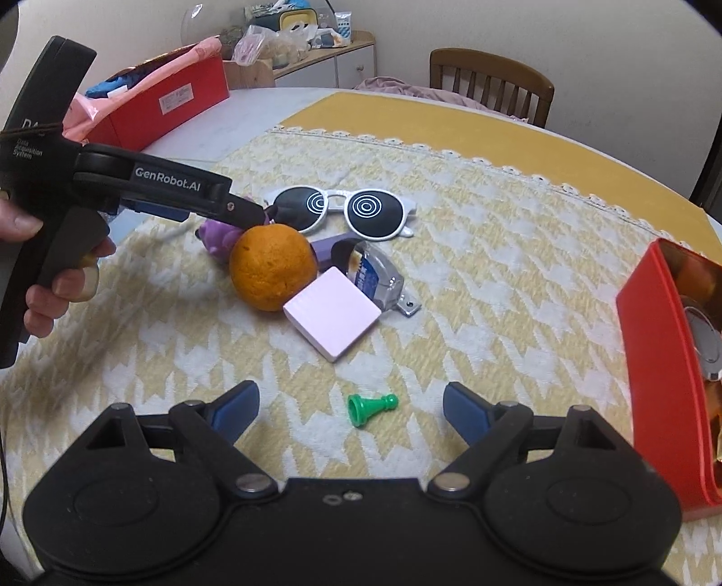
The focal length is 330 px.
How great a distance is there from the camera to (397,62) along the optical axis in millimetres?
960

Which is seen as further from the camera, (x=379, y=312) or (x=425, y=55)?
(x=425, y=55)

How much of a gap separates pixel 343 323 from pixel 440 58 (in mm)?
1109

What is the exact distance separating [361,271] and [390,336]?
43mm

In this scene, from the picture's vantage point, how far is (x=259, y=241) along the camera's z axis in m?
0.186

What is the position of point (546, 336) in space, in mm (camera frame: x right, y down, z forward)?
(126, 19, 194)

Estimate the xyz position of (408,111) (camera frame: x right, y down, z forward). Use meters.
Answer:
(0.081, -0.292, 0.433)

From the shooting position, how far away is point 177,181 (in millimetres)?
141

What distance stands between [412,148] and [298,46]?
0.587 m

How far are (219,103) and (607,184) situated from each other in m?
0.704

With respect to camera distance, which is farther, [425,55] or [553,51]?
[425,55]

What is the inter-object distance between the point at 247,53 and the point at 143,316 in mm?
609

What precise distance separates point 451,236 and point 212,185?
0.182m

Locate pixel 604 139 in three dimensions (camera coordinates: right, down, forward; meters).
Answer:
(0.861, -0.581, 0.803)

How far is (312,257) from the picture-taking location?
19.8 centimetres

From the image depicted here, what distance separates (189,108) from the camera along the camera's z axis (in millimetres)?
510

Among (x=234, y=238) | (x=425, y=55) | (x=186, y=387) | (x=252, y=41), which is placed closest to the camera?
(x=186, y=387)

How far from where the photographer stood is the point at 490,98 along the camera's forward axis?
0.881 meters

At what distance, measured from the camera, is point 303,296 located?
7.61 inches

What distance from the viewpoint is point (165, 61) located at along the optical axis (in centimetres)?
41.7

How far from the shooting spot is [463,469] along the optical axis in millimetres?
61

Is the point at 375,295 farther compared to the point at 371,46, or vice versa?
the point at 371,46

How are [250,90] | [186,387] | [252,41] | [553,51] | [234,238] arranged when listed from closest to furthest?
[186,387] → [234,238] → [252,41] → [250,90] → [553,51]
